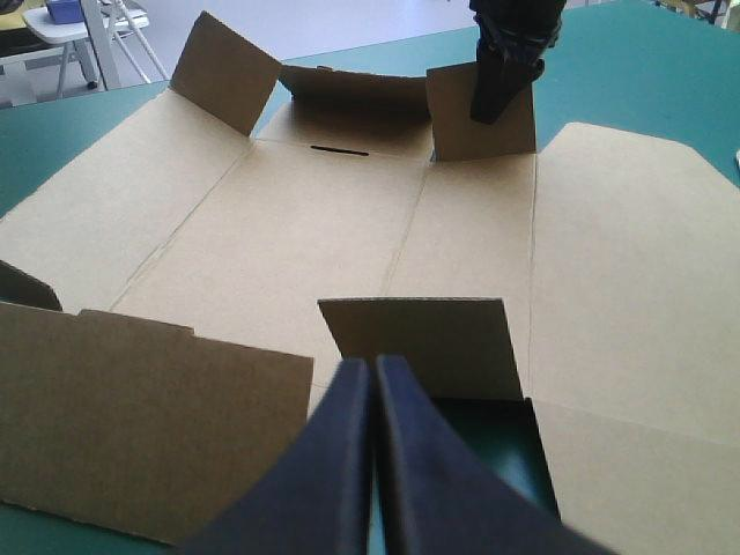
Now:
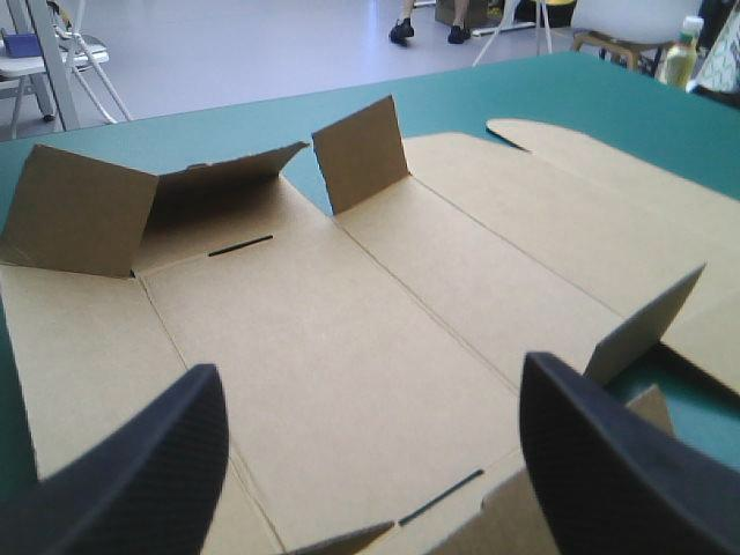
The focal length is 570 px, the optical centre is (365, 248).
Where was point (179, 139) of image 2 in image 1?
hidden
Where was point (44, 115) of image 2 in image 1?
[88, 81]
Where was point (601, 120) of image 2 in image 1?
[661, 68]
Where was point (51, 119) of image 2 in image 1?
[94, 86]
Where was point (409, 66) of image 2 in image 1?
[451, 23]
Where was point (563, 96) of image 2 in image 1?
[619, 43]
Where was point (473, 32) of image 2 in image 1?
out of view
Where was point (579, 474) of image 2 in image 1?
on the gripper
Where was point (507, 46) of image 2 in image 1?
out of view
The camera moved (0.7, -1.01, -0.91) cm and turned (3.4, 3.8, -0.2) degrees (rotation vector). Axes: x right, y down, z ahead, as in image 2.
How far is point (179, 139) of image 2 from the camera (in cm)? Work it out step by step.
Same point in image 1: hidden, so can't triangulate
Estimated depth ≈ 68.3 cm
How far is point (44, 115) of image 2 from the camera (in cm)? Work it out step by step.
Same point in image 1: (88, 81)
Lens distortion: small
Corrected for the turn = (88, 81) rotated by (-3.4, -3.8, 0.2) degrees = (45, 111)
Shift in y = 111 − 115 = -4 px, too small to triangulate
Estimated depth ≈ 283.5 cm
